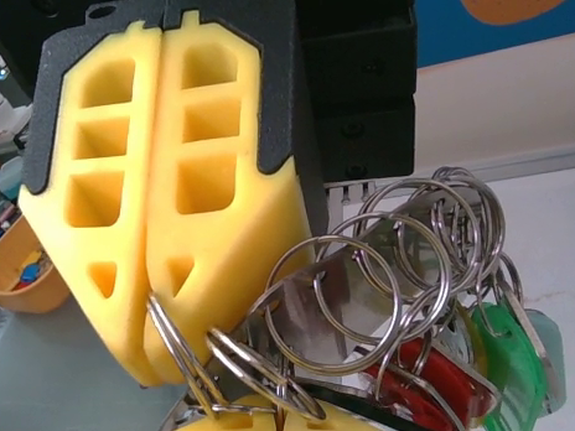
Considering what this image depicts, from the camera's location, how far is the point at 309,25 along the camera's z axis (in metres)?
0.12

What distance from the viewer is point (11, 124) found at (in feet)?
3.96

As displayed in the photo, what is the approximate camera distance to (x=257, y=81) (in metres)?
0.09

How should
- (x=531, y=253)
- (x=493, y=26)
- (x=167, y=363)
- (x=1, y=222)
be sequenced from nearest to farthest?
(x=167, y=363) < (x=531, y=253) < (x=493, y=26) < (x=1, y=222)

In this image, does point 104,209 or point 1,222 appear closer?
point 104,209

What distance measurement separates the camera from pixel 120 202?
8.6 centimetres

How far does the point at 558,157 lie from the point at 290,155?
699mm

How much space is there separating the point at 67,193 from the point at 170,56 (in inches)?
1.24

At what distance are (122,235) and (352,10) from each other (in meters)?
0.08

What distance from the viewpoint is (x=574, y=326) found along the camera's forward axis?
468 mm

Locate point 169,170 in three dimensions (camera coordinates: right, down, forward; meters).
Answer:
(-0.020, -0.007, 0.081)

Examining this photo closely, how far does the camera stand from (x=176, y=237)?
76 mm

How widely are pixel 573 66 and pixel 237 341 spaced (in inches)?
28.21

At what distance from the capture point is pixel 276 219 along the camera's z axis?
3.08 inches

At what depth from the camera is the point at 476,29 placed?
24.49 inches

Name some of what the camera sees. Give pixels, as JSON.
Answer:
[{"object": "small split rings", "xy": [319, 307]}, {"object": "green key", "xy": [512, 387]}, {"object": "red key", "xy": [429, 387]}]

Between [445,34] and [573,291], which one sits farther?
[445,34]

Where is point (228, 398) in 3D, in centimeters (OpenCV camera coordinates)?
(-1.0, 3.1, 8.1)
